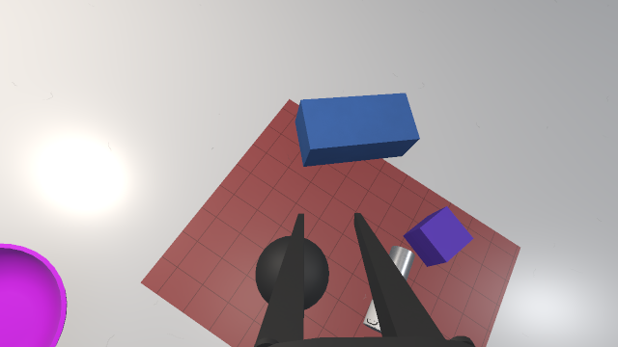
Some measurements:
<question>Which way should the end effector shift to line up with the block at (354, 128), left or right?</question>
<answer>right</answer>
<question>Which way should the end effector shift to line up with the block at (438, 237), left or right?</question>
<answer>right</answer>
<question>Which way should the end effector shift to line up with the surface at (585, 333), left or right?</question>
<answer>right</answer>
<question>Which way should the end effector shift to line up with the surface at (199, 208), left or right?</question>
<answer>left</answer>
